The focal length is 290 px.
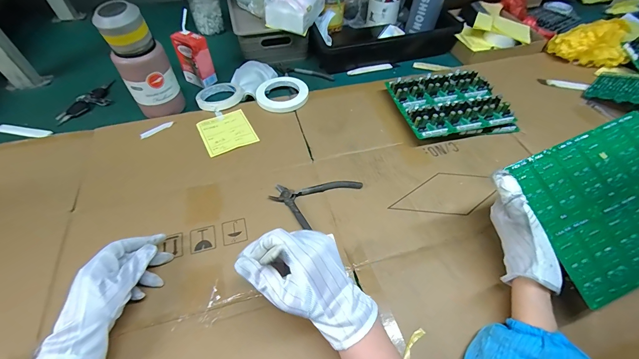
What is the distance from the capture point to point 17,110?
2.109 feet

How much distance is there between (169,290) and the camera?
39.1cm

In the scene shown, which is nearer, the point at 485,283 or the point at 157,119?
the point at 485,283

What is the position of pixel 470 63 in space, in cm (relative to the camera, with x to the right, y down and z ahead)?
(37.1, -28.3, 72.2)

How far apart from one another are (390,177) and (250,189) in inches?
9.60

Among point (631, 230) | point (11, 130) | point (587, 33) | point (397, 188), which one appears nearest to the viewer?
point (631, 230)

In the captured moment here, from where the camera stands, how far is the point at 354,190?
496 millimetres

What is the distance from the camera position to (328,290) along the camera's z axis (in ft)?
0.954

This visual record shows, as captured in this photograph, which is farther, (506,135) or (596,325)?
(506,135)

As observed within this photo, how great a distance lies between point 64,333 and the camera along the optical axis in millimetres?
301

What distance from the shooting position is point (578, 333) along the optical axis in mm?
365

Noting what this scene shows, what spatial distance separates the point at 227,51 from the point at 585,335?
966mm

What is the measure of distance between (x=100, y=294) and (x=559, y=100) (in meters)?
0.893

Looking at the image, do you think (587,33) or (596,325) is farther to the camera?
(587,33)

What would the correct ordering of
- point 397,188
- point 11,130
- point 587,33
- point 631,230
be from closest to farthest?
point 631,230 < point 397,188 < point 11,130 < point 587,33

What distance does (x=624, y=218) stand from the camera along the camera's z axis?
1.135 feet

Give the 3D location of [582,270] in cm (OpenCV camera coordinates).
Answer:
(29.4, 10.2, 33.0)

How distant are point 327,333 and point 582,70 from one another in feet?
2.855

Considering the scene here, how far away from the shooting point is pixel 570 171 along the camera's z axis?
364 millimetres

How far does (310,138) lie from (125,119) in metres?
0.390

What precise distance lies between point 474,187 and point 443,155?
8.3cm

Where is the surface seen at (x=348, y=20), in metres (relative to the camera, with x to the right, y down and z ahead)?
(0.082, -0.457, 0.847)

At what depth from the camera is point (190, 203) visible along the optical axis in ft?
1.576
